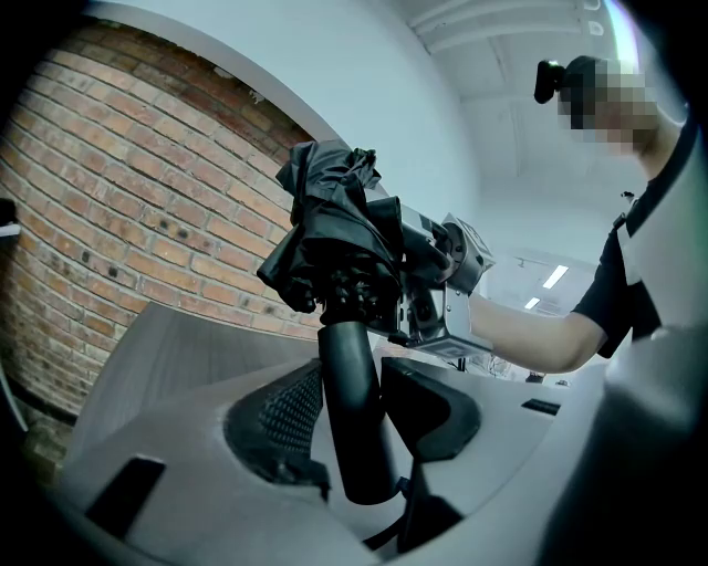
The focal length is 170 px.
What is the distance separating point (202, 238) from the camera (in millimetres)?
372

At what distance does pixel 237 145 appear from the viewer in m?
0.356

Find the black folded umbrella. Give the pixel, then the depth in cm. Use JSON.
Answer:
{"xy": [335, 226], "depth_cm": 9.6}

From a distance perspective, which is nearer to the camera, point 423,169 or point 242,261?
point 242,261

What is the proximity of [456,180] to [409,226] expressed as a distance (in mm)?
1453

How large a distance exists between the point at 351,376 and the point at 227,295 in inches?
21.33

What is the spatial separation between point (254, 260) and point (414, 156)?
84.5cm

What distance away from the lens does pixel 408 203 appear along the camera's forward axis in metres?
0.733

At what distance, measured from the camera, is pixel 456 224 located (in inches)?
5.92

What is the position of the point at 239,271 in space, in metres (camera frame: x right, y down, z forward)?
(-0.361, -0.024, 0.467)

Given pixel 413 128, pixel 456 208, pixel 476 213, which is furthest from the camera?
pixel 476 213

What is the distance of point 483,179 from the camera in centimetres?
178.5

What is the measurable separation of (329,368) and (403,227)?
0.368 feet

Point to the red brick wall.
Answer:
(122,210)

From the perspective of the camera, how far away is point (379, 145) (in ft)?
1.758

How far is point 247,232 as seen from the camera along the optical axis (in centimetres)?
45.7

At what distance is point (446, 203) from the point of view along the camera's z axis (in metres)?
1.033

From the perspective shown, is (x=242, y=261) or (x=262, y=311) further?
(x=262, y=311)

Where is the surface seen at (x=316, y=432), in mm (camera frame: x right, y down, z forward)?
(-72, 300, 252)
